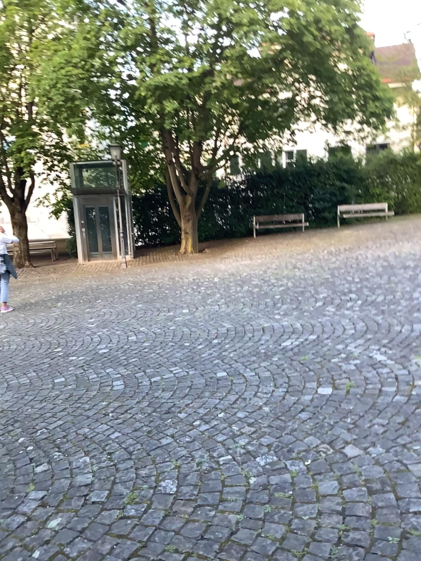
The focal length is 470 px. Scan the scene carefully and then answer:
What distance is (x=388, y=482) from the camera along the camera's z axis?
213 cm

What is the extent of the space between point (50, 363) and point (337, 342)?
268 centimetres

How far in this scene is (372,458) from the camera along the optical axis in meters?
2.31

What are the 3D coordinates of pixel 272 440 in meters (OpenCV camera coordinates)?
(0.35, 0.93, 2.60)

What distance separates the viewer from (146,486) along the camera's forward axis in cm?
232

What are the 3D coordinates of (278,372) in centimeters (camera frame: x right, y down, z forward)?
(53, 75, 357)

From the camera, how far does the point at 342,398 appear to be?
2990mm

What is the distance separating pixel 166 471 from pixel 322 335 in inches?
91.5

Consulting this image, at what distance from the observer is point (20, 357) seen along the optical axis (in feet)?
15.6

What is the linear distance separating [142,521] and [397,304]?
148 inches

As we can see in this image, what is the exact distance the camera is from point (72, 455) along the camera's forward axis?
269cm

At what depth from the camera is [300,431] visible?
265 cm

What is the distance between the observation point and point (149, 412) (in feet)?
10.3

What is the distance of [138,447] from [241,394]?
86 centimetres

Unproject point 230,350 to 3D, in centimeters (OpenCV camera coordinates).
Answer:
(19, 69, 420)

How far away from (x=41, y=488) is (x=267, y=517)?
1.20 meters

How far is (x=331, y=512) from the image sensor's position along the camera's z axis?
198 cm
